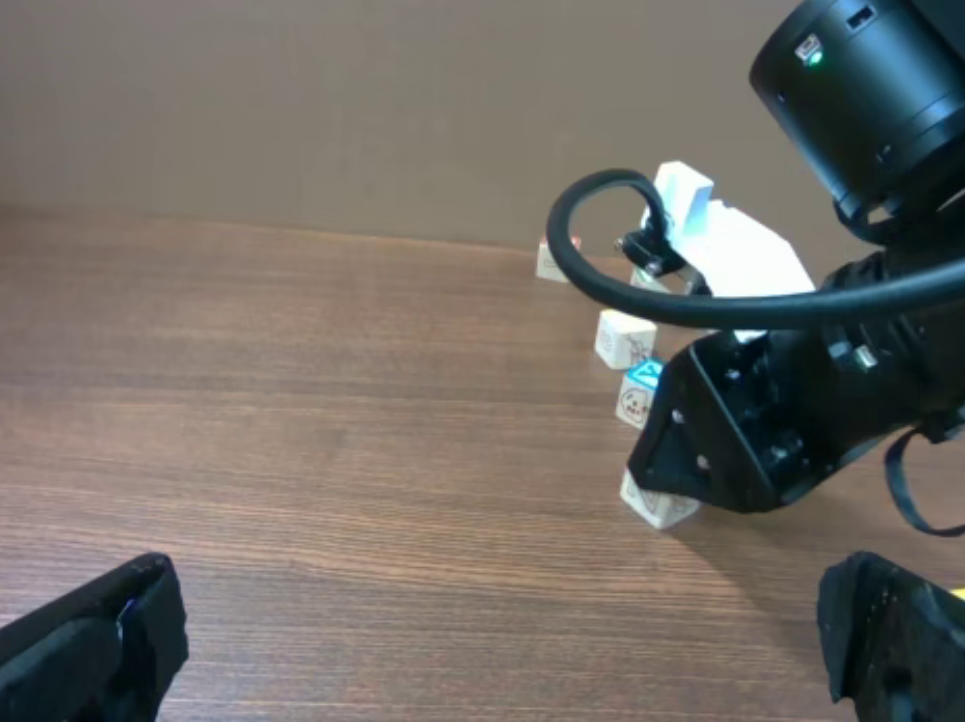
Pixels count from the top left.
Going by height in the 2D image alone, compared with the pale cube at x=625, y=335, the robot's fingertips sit lower.
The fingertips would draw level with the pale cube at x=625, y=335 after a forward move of 0.335 m.
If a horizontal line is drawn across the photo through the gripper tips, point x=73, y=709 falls below it.
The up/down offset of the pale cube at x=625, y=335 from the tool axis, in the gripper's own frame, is 0.114 m down.
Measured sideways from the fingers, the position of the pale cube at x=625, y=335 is 0.074 m right.
